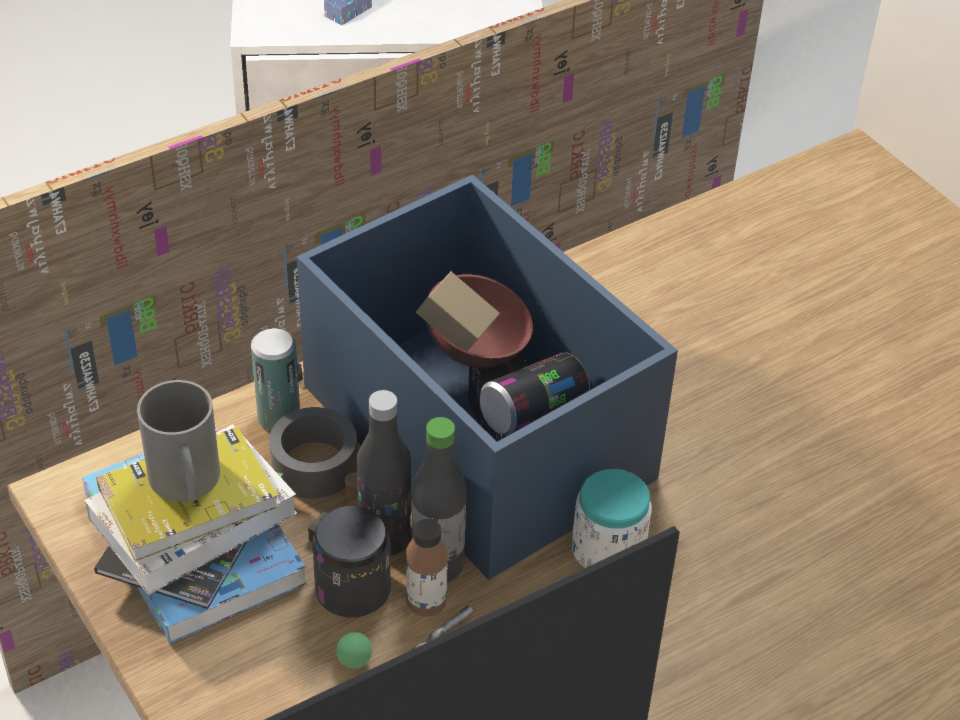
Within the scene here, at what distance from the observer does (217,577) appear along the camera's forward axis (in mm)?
1956

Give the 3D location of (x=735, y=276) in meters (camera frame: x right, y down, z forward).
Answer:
(0.347, -0.113, 2.392)

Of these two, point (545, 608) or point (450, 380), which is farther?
point (450, 380)

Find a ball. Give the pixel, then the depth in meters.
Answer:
(354,650), 1.900 meters

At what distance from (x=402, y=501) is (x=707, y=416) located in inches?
17.51

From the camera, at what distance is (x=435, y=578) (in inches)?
76.05

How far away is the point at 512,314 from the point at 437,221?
0.148 meters

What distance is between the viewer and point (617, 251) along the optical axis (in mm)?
2421

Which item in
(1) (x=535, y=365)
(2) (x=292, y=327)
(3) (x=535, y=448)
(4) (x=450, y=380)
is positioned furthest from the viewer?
(2) (x=292, y=327)

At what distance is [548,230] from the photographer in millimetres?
2805

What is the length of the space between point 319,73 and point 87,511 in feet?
3.641

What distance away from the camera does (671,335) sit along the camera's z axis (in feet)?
7.570

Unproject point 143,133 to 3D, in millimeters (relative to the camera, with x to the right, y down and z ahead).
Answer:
(-724, -487, 3789)

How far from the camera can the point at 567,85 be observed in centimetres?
261.3

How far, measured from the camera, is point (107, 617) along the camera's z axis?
196.4cm

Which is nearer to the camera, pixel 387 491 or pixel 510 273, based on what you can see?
pixel 387 491

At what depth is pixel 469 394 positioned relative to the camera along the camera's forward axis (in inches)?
86.44

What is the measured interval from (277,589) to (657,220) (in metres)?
0.817
